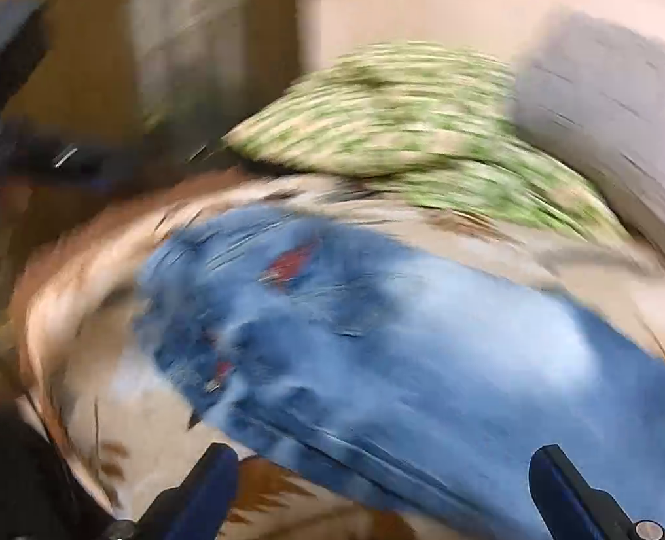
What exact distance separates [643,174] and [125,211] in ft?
2.676

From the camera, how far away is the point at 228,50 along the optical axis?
1.059 m

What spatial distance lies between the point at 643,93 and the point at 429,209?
402 millimetres

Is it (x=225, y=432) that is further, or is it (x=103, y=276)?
(x=103, y=276)

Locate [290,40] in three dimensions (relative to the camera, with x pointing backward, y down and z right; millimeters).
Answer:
(-1185, -772, -157)

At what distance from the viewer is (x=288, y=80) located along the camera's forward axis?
124.8 centimetres

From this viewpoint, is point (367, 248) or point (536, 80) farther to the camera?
point (536, 80)

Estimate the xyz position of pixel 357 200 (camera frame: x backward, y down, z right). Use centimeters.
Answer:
(-58.4, -10.2, 3.4)

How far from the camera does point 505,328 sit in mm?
234

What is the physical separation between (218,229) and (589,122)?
20.68 inches

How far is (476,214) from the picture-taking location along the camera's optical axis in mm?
532

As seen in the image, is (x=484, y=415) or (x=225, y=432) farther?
(x=225, y=432)

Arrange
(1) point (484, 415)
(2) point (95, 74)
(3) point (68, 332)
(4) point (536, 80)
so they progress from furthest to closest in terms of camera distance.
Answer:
(2) point (95, 74) > (4) point (536, 80) > (3) point (68, 332) > (1) point (484, 415)

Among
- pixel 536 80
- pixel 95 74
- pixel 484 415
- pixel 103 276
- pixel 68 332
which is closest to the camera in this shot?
pixel 484 415

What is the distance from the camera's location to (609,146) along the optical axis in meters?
0.451

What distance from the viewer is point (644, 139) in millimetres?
416

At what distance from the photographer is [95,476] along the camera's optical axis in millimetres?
213

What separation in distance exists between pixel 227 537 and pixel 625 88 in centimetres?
72.6

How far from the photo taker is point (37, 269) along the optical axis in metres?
0.538

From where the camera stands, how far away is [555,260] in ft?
1.353

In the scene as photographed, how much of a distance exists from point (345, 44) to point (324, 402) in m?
1.287

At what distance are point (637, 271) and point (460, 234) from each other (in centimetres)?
22.9

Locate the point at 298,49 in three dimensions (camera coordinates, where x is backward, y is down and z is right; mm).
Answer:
(-1218, -753, -132)
